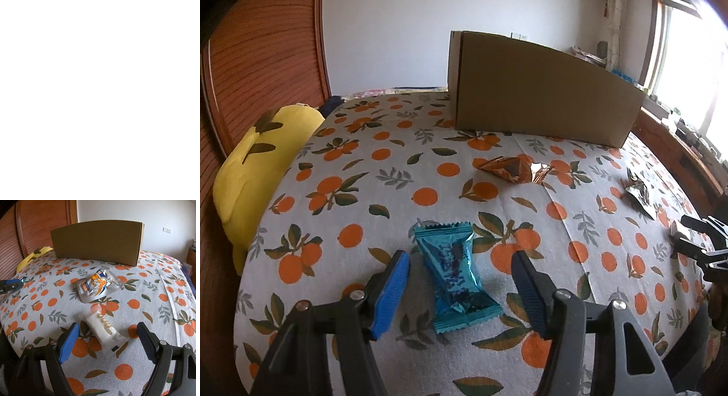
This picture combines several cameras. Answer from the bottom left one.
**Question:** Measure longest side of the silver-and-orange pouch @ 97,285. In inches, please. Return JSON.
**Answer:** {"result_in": 3.2}

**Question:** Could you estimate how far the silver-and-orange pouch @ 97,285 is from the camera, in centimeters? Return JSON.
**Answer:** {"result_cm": 16.4}

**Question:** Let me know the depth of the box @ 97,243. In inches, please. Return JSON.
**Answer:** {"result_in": 8.6}

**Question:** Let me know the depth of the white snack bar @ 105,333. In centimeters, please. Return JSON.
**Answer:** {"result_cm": 10.2}

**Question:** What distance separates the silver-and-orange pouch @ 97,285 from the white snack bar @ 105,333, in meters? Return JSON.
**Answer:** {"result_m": 0.090}

